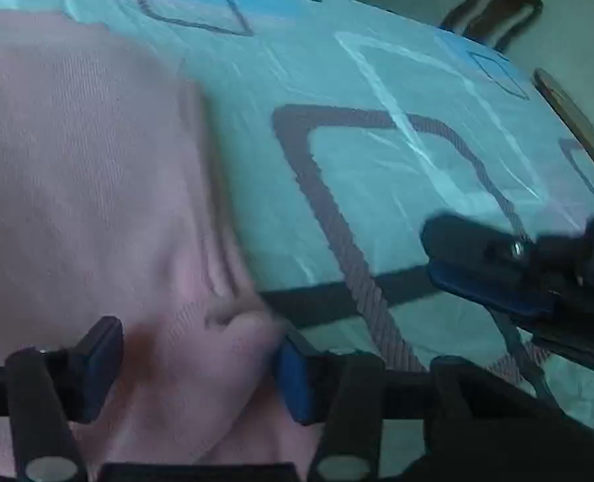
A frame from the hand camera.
Depth reading at the spot at (230,473) in centimeters? A rough figure will do.
Answer: 6
What's the depth to the spot at (327,129) in centimeters? A rough figure will do.
Answer: 36
Need the farther of the spot at (593,38) and the spot at (264,118) from the camera.
Answer: spot at (593,38)
Quick one: depth of the spot at (570,47) in centimeters? A rough figure will do.
Answer: 191
What's the distance to the spot at (454,46) from the camera position in centimeters? A rough figure will do.
Answer: 69
How far away does the spot at (262,213) sit from the point where this was shot in centimeters? A rough figure will do.
Answer: 26
distance the spot at (230,473) and the spot at (264,118)
(in centimeters) A rough figure will do.
Answer: 28
